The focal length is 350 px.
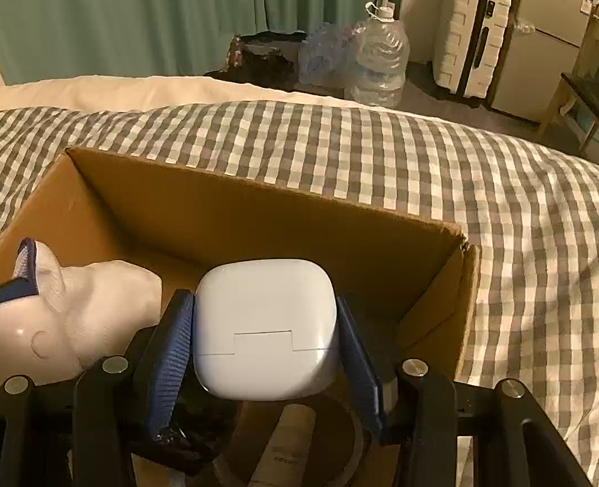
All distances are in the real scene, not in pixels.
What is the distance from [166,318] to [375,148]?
23.1 cm

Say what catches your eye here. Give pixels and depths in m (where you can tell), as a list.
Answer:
- grey-and-white checked cover (548, 254): 0.205 m
- white rounded-square case (266, 339): 0.105 m
- white tube (283, 463): 0.151 m
- open cardboard box (266, 215): 0.156 m
- dark ring-shaped roll (345, 468)
- white suitcase (469, 40): 1.251 m

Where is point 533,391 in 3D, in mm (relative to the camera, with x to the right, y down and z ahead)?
(143, 93, 162)

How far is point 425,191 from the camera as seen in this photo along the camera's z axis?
250mm

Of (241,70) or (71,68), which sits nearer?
(71,68)

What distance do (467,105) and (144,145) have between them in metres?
1.718

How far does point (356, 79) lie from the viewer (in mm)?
1391

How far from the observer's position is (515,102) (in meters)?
1.408

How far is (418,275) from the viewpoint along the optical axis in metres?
0.157

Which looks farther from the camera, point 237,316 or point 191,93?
point 191,93

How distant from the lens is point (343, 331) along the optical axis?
0.106 meters

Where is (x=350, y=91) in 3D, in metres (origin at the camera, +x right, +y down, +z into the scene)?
(0.243, -0.679, 1.457)

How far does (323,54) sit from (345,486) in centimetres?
164.3

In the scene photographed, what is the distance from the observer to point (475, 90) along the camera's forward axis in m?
1.443

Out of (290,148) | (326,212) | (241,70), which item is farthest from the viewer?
(241,70)

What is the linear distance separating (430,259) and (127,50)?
1.267 m

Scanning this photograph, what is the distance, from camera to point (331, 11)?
166.8 centimetres

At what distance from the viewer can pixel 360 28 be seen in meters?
1.251
